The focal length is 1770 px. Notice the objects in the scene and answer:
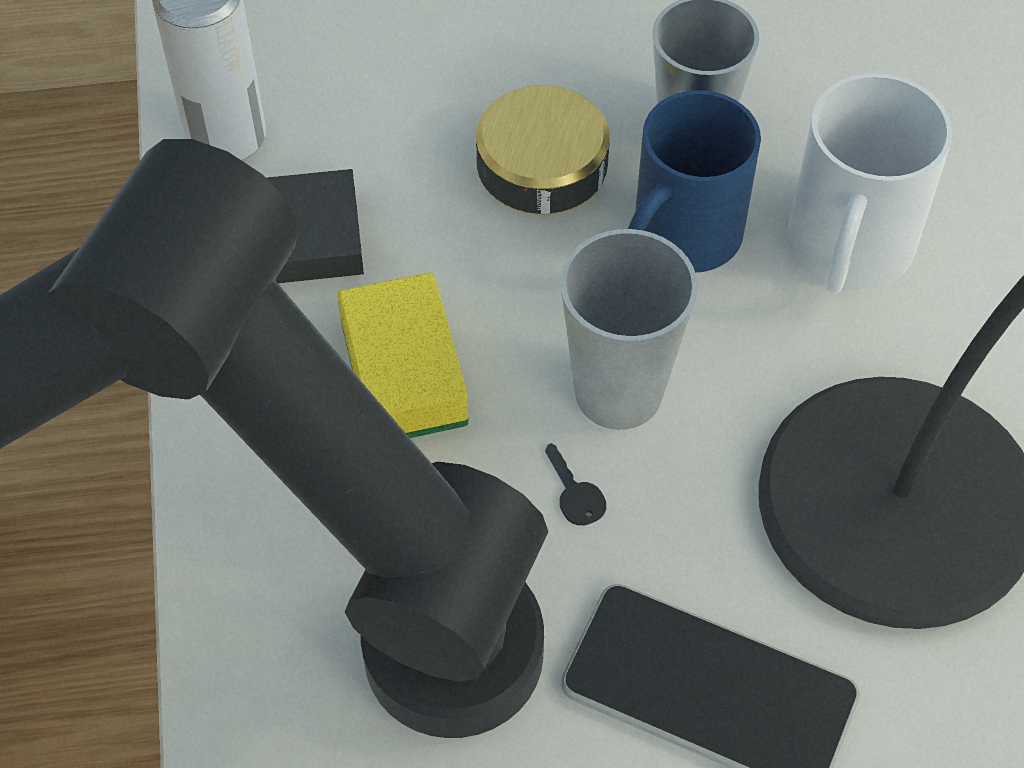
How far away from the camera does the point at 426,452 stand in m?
1.034

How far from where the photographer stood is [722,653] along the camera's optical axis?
37.69 inches

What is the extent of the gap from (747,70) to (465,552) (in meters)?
0.408

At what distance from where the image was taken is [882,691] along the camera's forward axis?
37.57 inches

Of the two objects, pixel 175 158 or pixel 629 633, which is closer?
pixel 175 158

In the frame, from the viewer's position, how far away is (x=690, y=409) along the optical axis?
1.050 meters

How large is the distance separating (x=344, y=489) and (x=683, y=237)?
1.174 ft

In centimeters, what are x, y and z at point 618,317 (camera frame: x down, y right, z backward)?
(-3.9, 6.2, -103.7)

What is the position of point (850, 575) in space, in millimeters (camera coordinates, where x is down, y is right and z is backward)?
(105, 186, -971)

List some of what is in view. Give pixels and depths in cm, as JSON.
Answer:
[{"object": "cup", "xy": [625, 303], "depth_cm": 102.7}, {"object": "key", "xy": [576, 493], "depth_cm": 101.6}]

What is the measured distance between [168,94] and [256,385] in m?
0.488

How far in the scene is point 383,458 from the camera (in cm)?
80.1

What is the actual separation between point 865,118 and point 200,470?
45.3 cm

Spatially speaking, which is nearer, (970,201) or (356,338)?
(356,338)

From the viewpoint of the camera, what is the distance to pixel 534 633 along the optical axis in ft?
3.067

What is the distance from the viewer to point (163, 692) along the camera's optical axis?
0.955 m

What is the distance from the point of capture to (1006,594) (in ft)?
3.212

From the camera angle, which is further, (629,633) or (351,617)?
(629,633)
